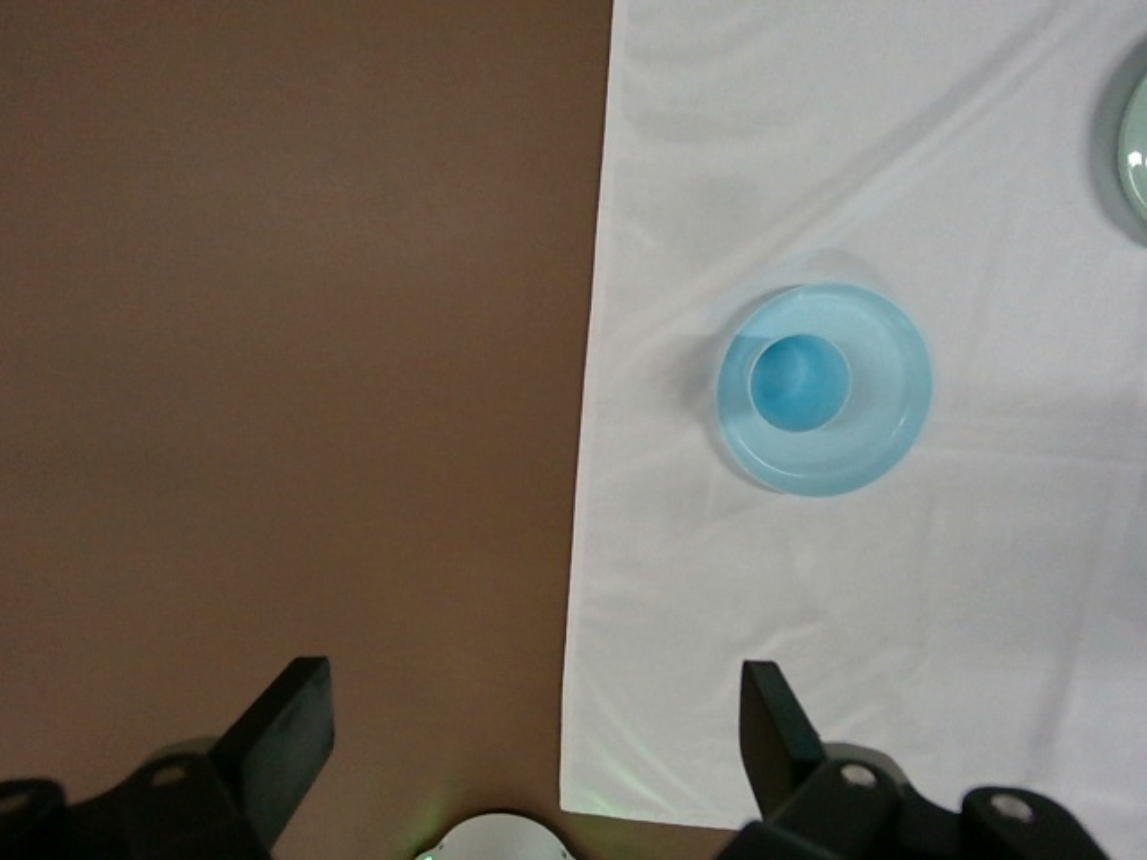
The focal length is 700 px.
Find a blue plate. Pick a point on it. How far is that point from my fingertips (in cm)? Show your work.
Where the fingertips would meet: pixel (535, 700), depth ~ 16.4 cm
Blue plate: pixel (827, 371), depth ~ 59.4 cm
Forward = object depth - fingertip depth = 59.4 - 16.4 = 43.0 cm
Right of the fingertips ~ 22.3 cm
Down from the fingertips ~ -11.9 cm
Straight-line distance = sqrt(forward**2 + right**2 + down**2) = sqrt(43.0**2 + 22.3**2 + (-11.9)**2) = 49.9 cm
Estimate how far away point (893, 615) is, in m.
0.649
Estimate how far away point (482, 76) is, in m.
0.554
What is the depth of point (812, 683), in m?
0.666
